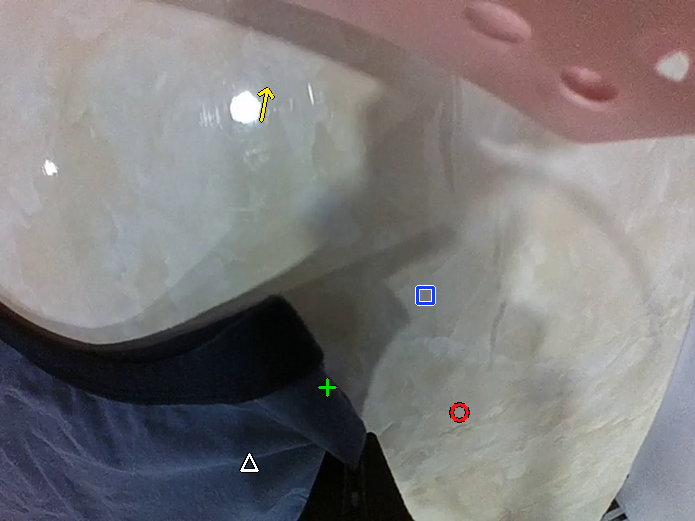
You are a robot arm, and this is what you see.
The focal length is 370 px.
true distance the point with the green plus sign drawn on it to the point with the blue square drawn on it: 5.2 centimeters.
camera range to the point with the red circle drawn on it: 15.8 centimeters.
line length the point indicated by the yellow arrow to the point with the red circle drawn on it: 15.6 centimeters.
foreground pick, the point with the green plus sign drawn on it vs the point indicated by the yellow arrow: The point indicated by the yellow arrow.
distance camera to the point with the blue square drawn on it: 13.5 centimeters.
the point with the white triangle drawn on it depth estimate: 14.9 centimeters.
